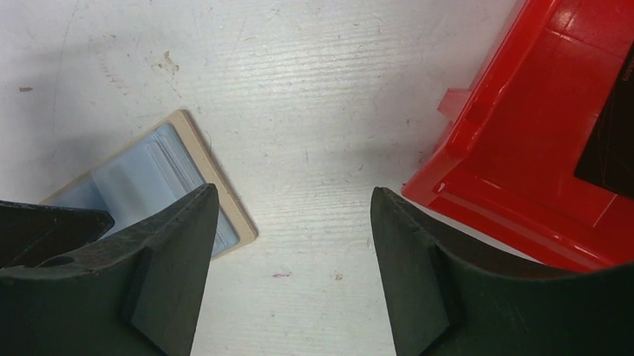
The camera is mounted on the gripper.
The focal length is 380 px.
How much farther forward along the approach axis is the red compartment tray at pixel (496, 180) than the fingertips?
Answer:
0.045 m.
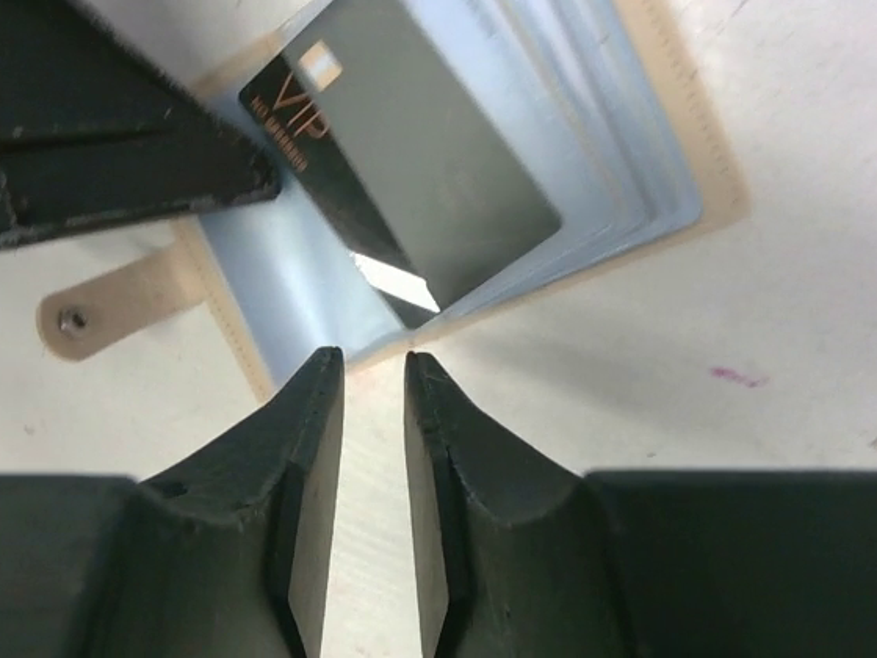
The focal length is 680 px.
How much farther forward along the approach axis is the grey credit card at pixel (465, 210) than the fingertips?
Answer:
0.053 m.
